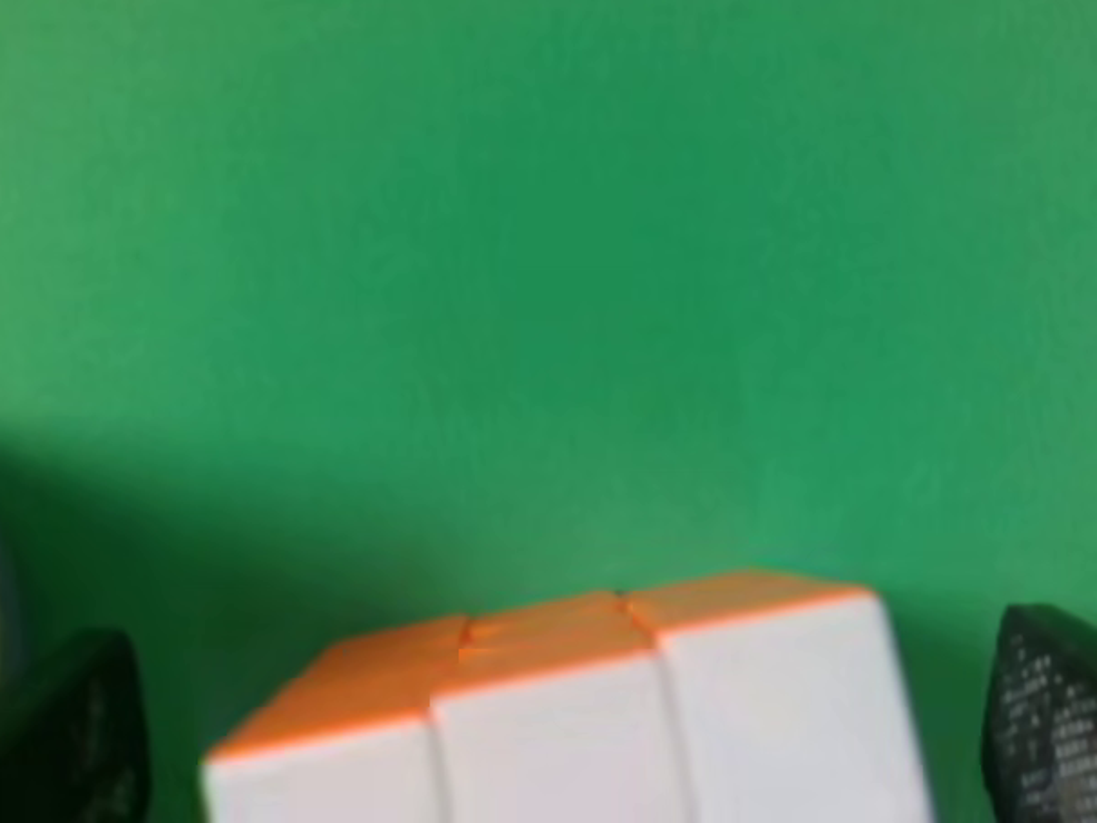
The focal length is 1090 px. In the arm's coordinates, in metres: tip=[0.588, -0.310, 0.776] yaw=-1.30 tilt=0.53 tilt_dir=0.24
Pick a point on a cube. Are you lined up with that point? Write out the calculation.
Cube: pixel (608, 724)
Spot straight below the gripper: (555, 674)
Offset right in the picture ~ 0.004 m
Offset up in the picture ~ -0.002 m
Picture right, in the arm's axes = (cos(yaw), sin(yaw)) = (cos(-1.30), sin(-1.30)) = (0.267, -0.964)
Picture up, in the arm's axes = (-sin(yaw), cos(yaw)) = (0.964, 0.267)
Move = offset right * picture right + offset up * picture up = 0.004 * (0.267, -0.964) + (-0.002) * (0.964, 0.267) = (-0.001, -0.004) m
New position = tip + move = (0.588, -0.310) + (-0.001, -0.004) = (0.587, -0.314) m
Length of the move = sqrt((-0.001)**2 + (-0.004)**2) = 0.004 m
Lined up (within 0.02 m)? 0.004 < 0.02, so yes
